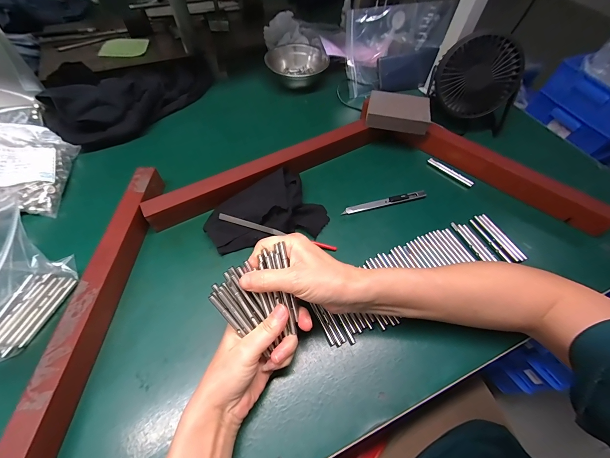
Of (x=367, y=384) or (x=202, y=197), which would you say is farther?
(x=202, y=197)

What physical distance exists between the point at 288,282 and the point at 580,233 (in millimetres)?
430

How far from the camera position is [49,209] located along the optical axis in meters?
0.385

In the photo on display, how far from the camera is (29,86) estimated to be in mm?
461

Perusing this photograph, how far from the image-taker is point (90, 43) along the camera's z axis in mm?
616

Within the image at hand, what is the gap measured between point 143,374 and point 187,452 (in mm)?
106

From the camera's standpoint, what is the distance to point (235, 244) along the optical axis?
36.1cm

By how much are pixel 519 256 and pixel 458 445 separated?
278 mm

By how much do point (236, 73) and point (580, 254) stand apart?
2.249 feet

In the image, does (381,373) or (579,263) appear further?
(579,263)

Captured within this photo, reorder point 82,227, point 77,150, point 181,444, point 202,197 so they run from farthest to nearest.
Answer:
point 77,150 → point 82,227 → point 202,197 → point 181,444

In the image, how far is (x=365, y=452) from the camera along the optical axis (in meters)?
0.482

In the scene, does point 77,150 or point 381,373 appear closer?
point 381,373

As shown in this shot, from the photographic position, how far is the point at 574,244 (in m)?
0.385

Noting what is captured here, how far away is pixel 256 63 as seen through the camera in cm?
60.8

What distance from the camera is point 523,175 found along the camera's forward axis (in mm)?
393

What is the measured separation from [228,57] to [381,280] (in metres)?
0.619

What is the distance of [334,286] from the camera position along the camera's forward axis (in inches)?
9.33

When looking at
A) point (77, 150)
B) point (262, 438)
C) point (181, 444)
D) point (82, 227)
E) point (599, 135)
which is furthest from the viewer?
point (599, 135)

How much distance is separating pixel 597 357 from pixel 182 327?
37.4cm

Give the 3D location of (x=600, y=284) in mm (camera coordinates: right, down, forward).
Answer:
(399, 75, 371)

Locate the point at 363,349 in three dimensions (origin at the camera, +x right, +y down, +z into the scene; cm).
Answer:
(6.4, 13.1, 29.8)

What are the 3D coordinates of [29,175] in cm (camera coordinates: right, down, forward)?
(-39.1, -7.6, 38.9)
